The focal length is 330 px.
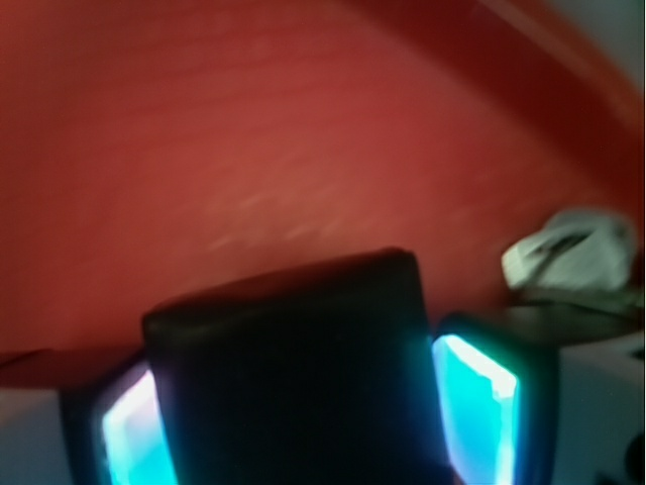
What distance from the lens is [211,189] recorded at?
90 mm

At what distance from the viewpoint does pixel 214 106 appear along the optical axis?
0.293 feet

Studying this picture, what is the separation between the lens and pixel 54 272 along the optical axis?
8.6 centimetres

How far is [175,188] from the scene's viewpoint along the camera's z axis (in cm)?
8.9

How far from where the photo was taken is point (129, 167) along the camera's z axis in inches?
3.44

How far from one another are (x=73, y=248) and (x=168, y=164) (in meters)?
0.034

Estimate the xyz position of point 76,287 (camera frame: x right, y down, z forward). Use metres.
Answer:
(-0.062, 0.011, 0.087)

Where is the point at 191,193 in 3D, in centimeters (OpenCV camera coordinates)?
(-3.1, -1.4, 8.9)

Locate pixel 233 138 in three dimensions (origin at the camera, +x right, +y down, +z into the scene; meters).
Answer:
(-0.020, -0.029, 0.090)

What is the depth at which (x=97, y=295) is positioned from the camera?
0.285 feet

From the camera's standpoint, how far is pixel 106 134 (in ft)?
0.284

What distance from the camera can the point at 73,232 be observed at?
0.282 ft

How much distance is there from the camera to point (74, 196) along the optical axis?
0.086 m
